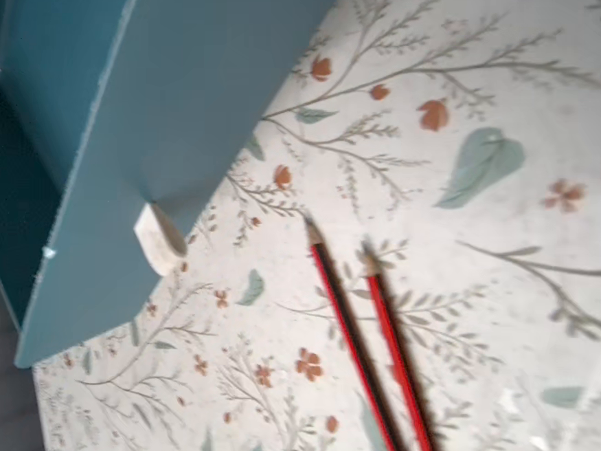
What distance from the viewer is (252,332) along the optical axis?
279 mm

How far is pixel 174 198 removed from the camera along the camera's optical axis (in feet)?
0.545

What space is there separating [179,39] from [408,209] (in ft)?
0.427

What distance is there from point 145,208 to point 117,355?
283 mm

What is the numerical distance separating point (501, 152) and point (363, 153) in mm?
52

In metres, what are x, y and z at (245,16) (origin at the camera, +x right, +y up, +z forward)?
(-0.015, 0.051, 0.123)

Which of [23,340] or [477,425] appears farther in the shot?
[477,425]

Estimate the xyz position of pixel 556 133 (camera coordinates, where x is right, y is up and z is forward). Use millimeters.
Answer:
(79, 28, 182)

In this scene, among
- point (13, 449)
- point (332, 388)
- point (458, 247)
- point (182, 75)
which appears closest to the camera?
point (182, 75)

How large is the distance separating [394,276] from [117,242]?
12.2cm

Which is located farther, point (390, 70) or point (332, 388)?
point (332, 388)

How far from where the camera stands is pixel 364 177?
0.224m

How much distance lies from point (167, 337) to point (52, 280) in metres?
0.197

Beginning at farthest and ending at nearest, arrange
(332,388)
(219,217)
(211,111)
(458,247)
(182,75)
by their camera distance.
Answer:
(219,217) → (332,388) → (458,247) → (211,111) → (182,75)

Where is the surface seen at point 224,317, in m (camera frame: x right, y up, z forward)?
(-0.049, -0.054, 0.292)

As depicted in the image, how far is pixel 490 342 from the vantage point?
20.3 centimetres

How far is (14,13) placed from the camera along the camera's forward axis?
245 millimetres

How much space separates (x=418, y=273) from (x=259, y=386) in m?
0.121

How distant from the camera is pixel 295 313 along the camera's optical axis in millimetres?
257

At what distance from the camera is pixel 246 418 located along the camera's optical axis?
292 millimetres

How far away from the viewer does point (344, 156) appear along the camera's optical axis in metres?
0.228

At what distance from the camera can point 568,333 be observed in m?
0.187
